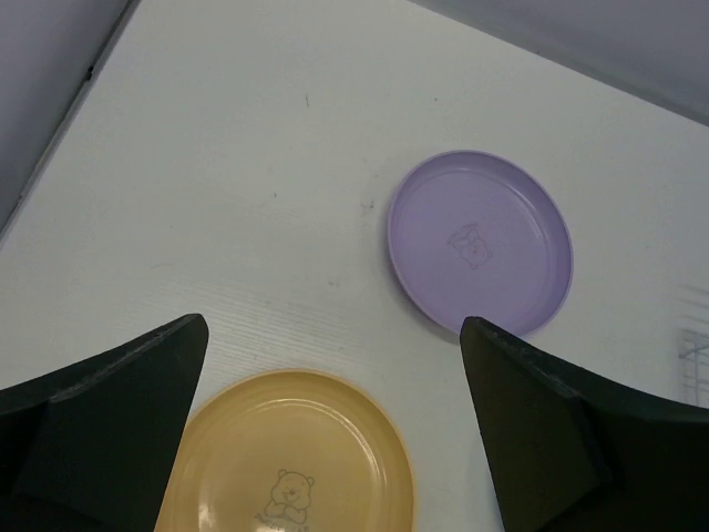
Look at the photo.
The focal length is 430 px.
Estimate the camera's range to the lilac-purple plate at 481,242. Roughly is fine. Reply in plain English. About 45 centimetres from the camera.
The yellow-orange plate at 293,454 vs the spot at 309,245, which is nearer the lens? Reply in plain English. Looks like the yellow-orange plate at 293,454.
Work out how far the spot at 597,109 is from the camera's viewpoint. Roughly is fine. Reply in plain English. I'd say 54 centimetres.
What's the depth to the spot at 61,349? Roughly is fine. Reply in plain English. It's 34 centimetres away.
